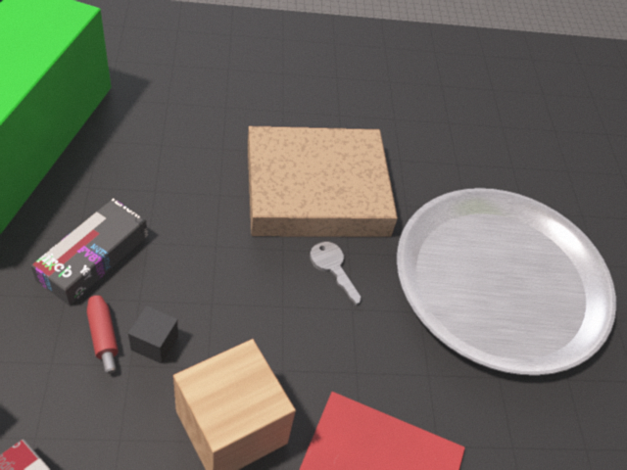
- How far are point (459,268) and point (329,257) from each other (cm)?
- 8.2cm
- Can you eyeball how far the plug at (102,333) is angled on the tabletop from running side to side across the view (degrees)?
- 70°
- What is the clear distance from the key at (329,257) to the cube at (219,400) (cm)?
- 7.8cm
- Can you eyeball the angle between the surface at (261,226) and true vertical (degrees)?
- 0°
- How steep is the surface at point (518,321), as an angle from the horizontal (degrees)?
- 0°
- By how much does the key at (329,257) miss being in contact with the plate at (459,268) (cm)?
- 2.5cm
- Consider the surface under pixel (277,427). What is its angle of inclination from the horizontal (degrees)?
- 90°
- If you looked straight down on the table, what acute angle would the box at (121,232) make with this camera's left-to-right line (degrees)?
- 55°
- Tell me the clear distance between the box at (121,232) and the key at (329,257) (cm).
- 9.9cm
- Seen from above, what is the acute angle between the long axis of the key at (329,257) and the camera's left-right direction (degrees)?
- 52°
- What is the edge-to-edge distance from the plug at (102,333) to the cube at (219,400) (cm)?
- 3.8cm
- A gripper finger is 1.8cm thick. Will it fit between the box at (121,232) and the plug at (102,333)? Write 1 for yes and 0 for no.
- 0
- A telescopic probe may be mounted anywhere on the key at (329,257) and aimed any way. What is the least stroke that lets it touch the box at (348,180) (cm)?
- 0.6cm
